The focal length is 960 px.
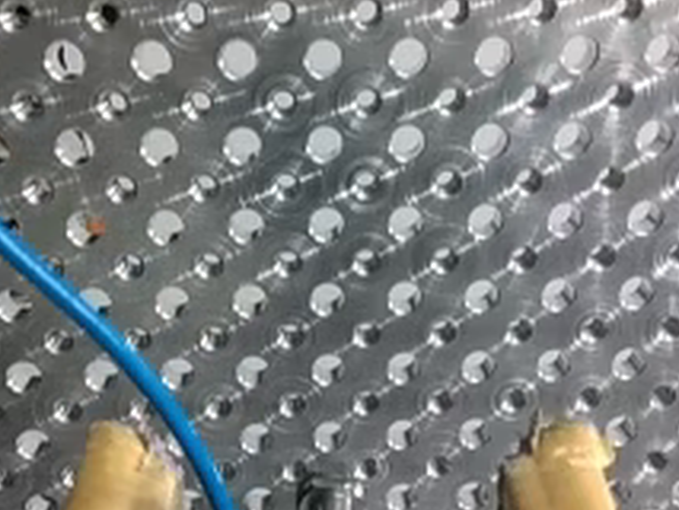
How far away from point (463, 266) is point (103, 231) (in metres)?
0.091

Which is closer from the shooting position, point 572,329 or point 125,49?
point 125,49

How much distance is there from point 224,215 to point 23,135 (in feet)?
0.167

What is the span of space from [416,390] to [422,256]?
0.038m

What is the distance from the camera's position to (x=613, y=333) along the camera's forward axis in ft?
0.828

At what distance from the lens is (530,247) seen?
24.4 centimetres

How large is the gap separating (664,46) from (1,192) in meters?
0.162

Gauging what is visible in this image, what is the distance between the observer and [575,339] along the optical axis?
25.2 centimetres

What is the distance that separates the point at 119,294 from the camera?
0.244m

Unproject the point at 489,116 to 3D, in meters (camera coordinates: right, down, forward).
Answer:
(0.036, -0.033, 0.234)

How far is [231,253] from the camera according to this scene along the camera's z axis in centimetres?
24.2

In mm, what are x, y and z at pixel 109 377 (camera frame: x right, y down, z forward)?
(-61, 33, 253)

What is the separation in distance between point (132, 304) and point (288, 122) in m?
0.062

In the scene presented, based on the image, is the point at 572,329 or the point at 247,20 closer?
the point at 247,20

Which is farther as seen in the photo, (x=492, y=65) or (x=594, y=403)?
(x=594, y=403)

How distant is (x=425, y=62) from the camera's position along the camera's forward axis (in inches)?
9.04

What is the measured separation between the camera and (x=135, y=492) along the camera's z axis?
12.3cm

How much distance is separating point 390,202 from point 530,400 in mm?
68

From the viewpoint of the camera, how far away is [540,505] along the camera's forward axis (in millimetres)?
120

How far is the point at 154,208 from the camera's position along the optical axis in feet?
0.779

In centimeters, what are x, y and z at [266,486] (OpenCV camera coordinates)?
(-2.0, 6.4, 26.3)
